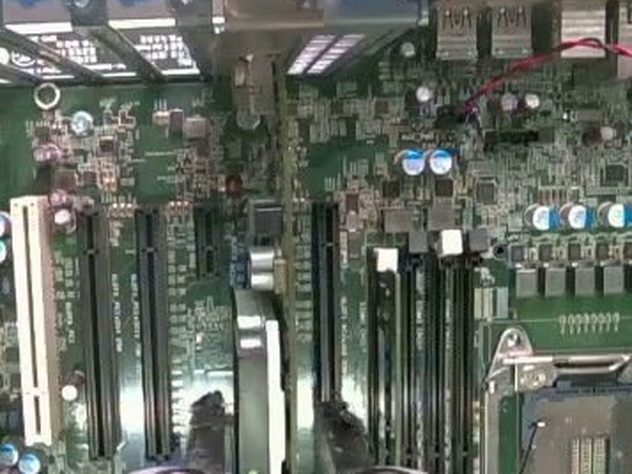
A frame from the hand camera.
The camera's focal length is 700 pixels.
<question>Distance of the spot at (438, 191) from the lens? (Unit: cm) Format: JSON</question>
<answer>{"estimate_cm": 25.1}</answer>
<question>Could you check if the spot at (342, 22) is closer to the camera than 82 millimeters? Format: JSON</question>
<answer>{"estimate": false}</answer>
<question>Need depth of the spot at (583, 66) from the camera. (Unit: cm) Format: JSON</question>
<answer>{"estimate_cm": 25.0}</answer>
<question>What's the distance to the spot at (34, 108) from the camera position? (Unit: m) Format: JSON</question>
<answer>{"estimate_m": 0.233}</answer>
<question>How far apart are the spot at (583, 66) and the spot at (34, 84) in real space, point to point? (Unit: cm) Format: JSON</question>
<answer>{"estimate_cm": 18.9}</answer>
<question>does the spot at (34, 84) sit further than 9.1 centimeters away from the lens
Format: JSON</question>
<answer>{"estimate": true}</answer>
